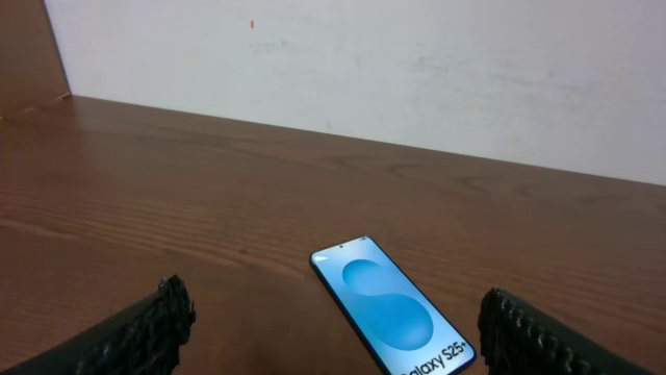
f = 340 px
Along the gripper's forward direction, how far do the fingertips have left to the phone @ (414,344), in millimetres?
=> Still 113 mm.
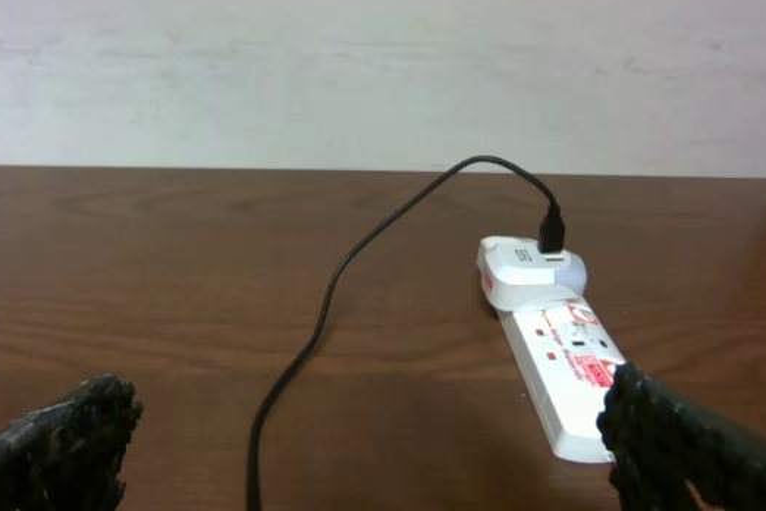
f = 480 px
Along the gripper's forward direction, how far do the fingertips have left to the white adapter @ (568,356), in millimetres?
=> Still 166 mm.
